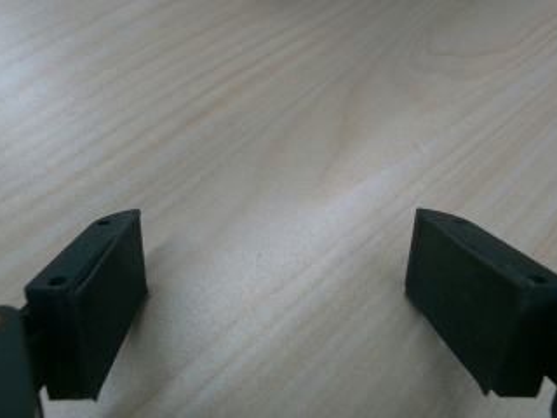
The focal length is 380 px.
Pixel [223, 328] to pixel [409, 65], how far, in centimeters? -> The distance is about 12.5 centimeters.
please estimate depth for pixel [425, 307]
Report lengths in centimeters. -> Around 9.8 centimeters.
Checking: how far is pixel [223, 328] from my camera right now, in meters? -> Roughly 0.099 meters.
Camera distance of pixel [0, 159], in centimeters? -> Roughly 11.9 centimeters.
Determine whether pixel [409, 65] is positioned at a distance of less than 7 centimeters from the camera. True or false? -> False.
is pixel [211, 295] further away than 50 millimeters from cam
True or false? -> True.
